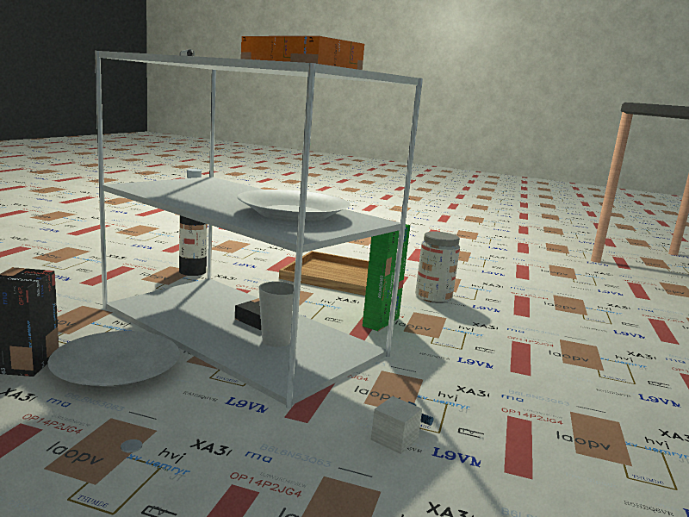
is the cup located at (276, 312) further away than 60 cm from cam
Write 1 for yes and 0 for no.
1
the tray located at (331, 270) further from lens than the coin located at (131, 445)
Write 1 for yes and 0 for no.
1
What distance is the spot at pixel (277, 351) from the camera at?
93.4 cm.
Checking: how far is the cube located at (396, 424) from my camera right now?
70.9 cm.
Tell me how far it is between the cup located at (276, 312) and the cube located at (396, 424).
30.2 cm.
What is the Euclidean distance between the coin located at (131, 445) and the tray located at (331, 270)?
77.6 cm.
Measure the spot at pixel (320, 389) to the spot at pixel (445, 238), straight line.
51.1 cm.
From where this photo was taken, how far away is the spot at pixel (432, 280)?
123.6 cm.
